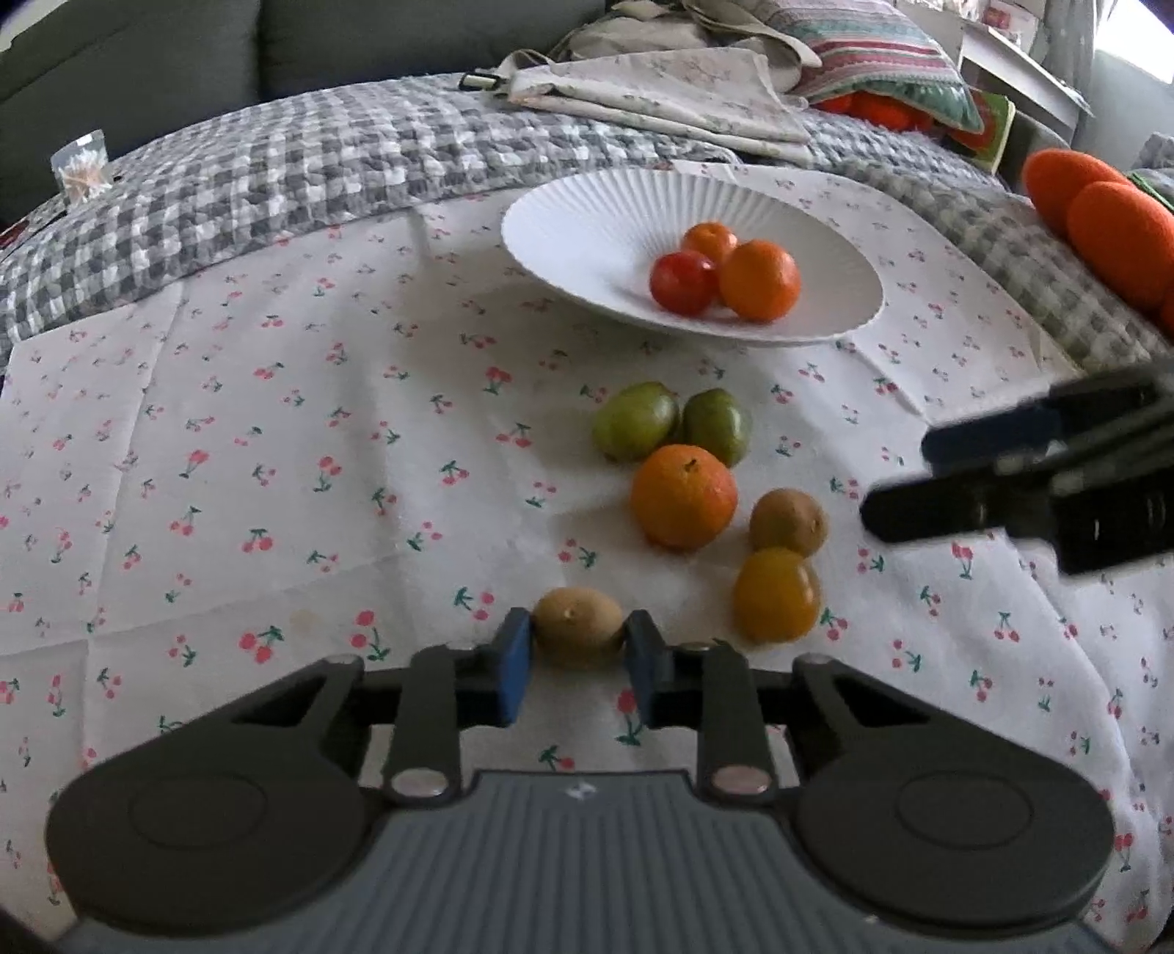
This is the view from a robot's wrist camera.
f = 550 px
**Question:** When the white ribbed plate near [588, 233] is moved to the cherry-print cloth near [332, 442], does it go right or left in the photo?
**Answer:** left

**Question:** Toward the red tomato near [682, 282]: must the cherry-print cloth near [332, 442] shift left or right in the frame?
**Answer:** right

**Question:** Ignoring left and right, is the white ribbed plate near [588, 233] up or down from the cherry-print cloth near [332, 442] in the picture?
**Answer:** up

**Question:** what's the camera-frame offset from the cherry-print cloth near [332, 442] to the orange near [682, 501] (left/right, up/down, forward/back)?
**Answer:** right: 5.6 inches, then down: 1.0 inches, then back: 1.6 inches

